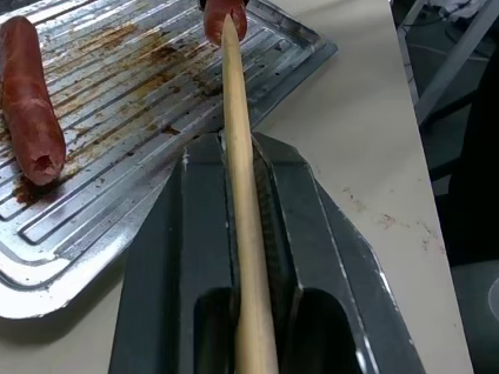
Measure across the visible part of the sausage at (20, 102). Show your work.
True span ≈ 1.7 cm
Edge pixels: (1, 108), (49, 95)
Apparent span = √((49 − 1)² + (108 − 95)²) = 50 px
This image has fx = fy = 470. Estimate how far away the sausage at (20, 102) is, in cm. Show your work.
Depth = focal length × true span / apparent span = 470 × 1.7 / 50 = 16.0 cm
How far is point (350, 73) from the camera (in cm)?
27.2
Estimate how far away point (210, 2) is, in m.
0.207
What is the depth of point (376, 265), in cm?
6.5
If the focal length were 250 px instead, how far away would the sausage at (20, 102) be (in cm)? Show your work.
Depth = focal length × true span / apparent span = 250 × 1.7 / 50 = 8.5 cm
